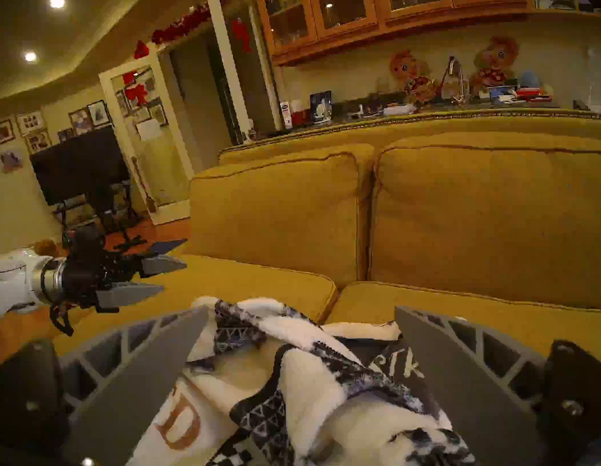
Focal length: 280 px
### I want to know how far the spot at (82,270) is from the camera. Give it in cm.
35.7

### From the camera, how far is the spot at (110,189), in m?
3.700

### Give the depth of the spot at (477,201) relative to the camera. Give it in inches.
18.4

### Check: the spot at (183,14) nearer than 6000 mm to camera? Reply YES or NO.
YES

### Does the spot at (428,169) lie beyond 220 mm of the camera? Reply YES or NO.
YES

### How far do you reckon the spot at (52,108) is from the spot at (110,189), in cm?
189.1

